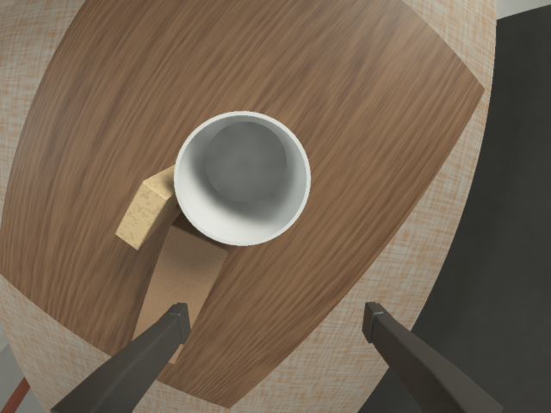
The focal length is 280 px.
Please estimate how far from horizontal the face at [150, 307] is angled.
0 deg.
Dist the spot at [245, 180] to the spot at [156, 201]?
9.7 cm.
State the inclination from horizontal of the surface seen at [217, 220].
89 deg.
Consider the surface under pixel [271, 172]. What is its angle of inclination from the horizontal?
0 deg.
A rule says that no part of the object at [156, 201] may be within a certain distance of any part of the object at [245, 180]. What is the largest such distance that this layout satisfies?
0.4 cm.
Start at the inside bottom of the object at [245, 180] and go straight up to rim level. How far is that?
8.0 cm.
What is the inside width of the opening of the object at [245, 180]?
7.1 cm.
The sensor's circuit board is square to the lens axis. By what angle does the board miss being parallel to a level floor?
17 deg.
